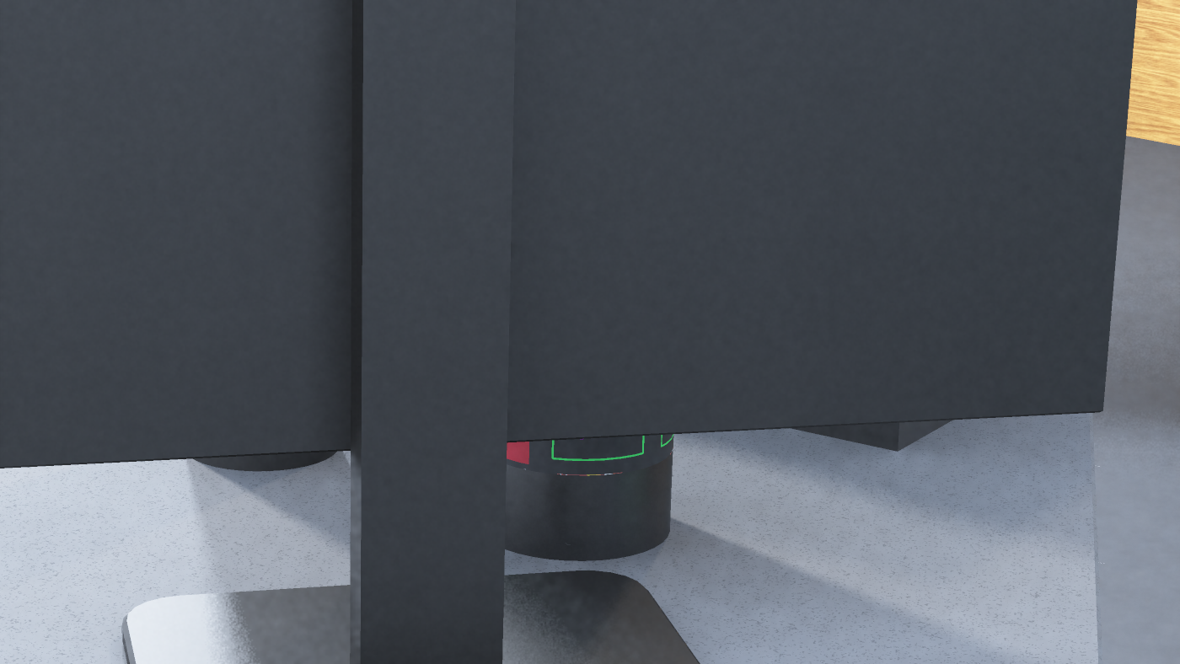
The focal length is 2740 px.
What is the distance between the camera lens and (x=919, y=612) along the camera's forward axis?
45.81 inches

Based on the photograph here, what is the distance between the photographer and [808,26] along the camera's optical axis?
103.6 centimetres

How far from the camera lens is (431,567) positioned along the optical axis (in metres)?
1.032

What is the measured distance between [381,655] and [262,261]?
0.156 m

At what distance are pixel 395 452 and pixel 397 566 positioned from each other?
4.5 cm

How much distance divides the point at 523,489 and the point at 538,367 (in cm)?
16.9

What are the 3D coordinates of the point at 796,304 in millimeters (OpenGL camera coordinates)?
(81, 11, -1067)

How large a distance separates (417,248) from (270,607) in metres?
0.202

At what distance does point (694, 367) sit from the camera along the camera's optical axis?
1.064 meters

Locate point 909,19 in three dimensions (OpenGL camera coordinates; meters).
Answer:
(0.122, 0.119, -1.045)

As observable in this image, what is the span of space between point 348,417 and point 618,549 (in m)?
0.216

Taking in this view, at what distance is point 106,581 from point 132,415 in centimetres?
17.8

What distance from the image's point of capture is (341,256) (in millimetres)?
1018

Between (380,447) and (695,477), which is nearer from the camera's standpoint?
(380,447)

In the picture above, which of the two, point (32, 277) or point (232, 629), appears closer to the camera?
point (32, 277)

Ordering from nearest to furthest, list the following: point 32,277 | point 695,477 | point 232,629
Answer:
point 32,277, point 232,629, point 695,477

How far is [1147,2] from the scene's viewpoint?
5017 mm

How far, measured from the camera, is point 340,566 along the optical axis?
3.925 feet

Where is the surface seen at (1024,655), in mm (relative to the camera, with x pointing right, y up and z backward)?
(178, -132, -1121)

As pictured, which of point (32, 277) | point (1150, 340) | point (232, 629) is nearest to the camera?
point (32, 277)

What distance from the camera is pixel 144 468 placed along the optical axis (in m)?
1.313

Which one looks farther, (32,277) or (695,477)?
(695,477)

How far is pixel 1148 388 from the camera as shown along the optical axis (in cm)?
355.3
